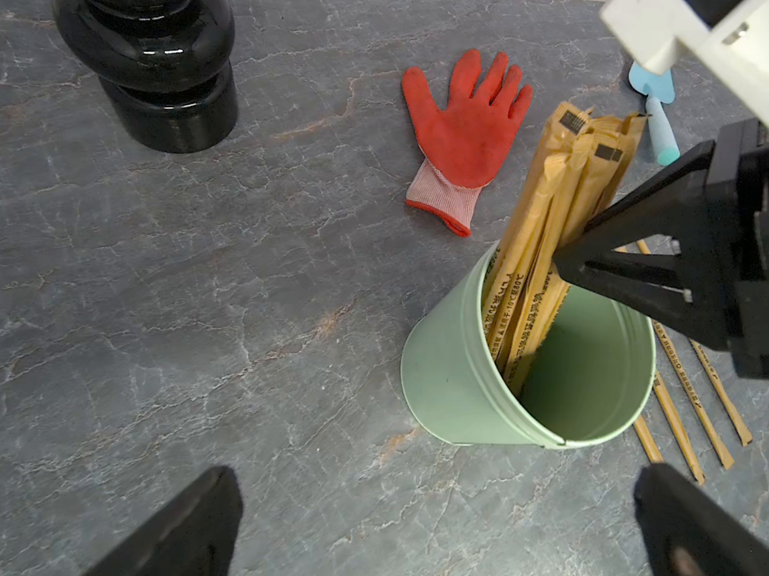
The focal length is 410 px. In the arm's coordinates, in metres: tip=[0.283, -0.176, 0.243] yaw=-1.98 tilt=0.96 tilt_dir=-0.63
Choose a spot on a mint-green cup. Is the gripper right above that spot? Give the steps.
Mint-green cup: pixel (447, 376)
Spot straight below the gripper: (331, 478)
Error right in the picture ≈ 0.047 m
Error up in the picture ≈ 0.048 m
Picture right, in the arm's axes = (cos(yaw), sin(yaw)) = (cos(-1.98), sin(-1.98)) = (-0.398, -0.917)
Picture up, in the arm's axes = (-sin(yaw), cos(yaw)) = (0.917, -0.398)
Move = error right * picture right + error up * picture up = 0.047 * (-0.398, -0.917) + 0.048 * (0.917, -0.398) = (0.025, -0.062) m
Target = tip + move = (0.283, -0.176) + (0.025, -0.062) = (0.308, -0.238) m
Length of the move = sqrt(0.025^2 + (-0.062)^2) = 0.067 m
Lined up (within 0.02 m)? 0.067 >= 0.02, so no
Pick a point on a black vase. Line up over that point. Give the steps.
Black vase: pixel (140, 8)
Spot straight below the gripper: (331, 478)
Error right in the picture ≈ -0.146 m
Error up in the picture ≈ 0.229 m
Picture right, in the arm's axes = (cos(yaw), sin(yaw)) = (cos(-1.98), sin(-1.98)) = (-0.398, -0.917)
Picture up, in the arm's axes = (-sin(yaw), cos(yaw)) = (0.917, -0.398)
Move = error right * picture right + error up * picture up = -0.146 * (-0.398, -0.917) + 0.229 * (0.917, -0.398) = (0.268, 0.043) m
Target = tip + move = (0.283, -0.176) + (0.268, 0.043) = (0.551, -0.133) m
Length of the move = sqrt(0.268^2 + 0.043^2) = 0.271 m
Lined up to begin with (within 0.02 m)? 0.271 >= 0.02, so no
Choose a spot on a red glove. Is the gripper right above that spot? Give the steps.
Red glove: pixel (463, 136)
Spot straight below the gripper: (331, 478)
Error right in the picture ≈ 0.101 m
Error up in the picture ≈ 0.295 m
Picture right, in the arm's axes = (cos(yaw), sin(yaw)) = (cos(-1.98), sin(-1.98)) = (-0.398, -0.917)
Picture up, in the arm's axes = (-sin(yaw), cos(yaw)) = (0.917, -0.398)
Move = error right * picture right + error up * picture up = 0.101 * (-0.398, -0.917) + 0.295 * (0.917, -0.398) = (0.230, -0.210) m
Target = tip + move = (0.283, -0.176) + (0.230, -0.210) = (0.513, -0.386) m
Length of the move = sqrt(0.230^2 + (-0.210)^2) = 0.311 m
Lined up (within 0.02 m)? 0.311 >= 0.02, so no
